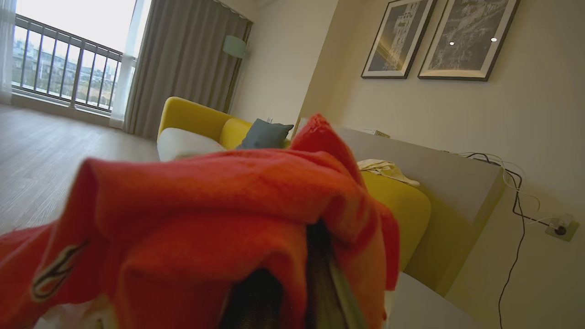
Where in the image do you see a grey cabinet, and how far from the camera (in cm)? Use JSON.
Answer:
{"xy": [438, 182], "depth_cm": 95.8}

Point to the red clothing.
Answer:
(205, 205)

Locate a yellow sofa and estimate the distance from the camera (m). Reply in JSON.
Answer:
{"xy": [197, 119], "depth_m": 2.270}

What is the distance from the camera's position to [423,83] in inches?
50.64

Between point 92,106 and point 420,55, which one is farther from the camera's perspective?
point 92,106

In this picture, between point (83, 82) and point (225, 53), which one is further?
point (225, 53)

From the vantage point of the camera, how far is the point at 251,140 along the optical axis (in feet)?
5.16

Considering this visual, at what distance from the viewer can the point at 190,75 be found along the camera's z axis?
2.81m

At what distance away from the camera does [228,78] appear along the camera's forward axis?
10.000 feet

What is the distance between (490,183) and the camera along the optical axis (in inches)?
33.07

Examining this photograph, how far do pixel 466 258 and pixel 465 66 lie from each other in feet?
3.09

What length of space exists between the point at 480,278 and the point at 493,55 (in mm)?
1037

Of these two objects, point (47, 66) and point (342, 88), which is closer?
point (342, 88)

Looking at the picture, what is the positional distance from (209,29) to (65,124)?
1.87 m

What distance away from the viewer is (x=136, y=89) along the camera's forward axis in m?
2.55

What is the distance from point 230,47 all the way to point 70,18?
162.3cm

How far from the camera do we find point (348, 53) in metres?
1.76

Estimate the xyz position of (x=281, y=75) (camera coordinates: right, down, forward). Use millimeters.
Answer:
(-98, -853, 2173)

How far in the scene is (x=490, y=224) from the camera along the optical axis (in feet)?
3.13

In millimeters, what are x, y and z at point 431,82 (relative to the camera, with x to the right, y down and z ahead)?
(790, -458, 1256)
